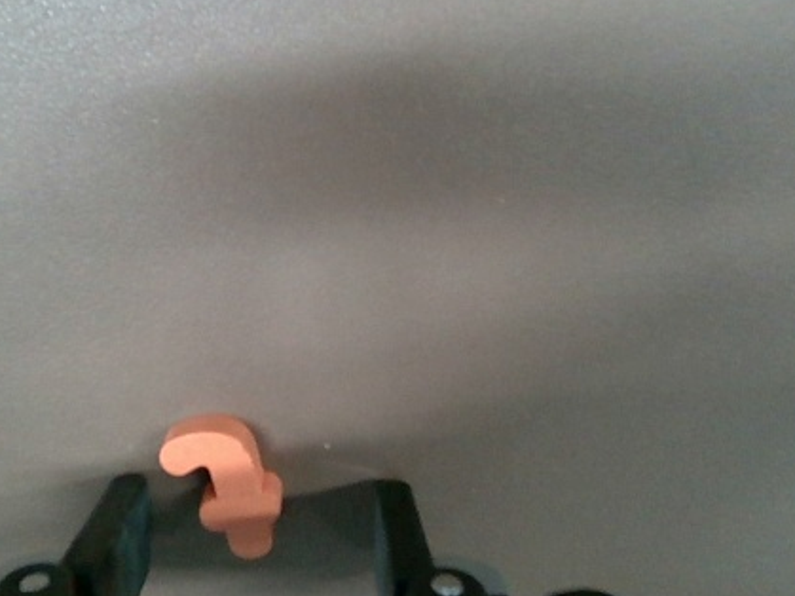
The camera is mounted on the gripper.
Estimate how far the orange hooked letter at (228, 481) sits to the left or right of the gripper tips. (in centimetres) Answer in a sentence. The side-to-side move that centers the gripper on the orange hooked letter at (228, 481) is 0.6 cm left.
Give me the depth of the orange hooked letter at (228, 481). (in centimetres) Answer in a sentence. The image puts the orange hooked letter at (228, 481) at a depth of 14.6 cm.
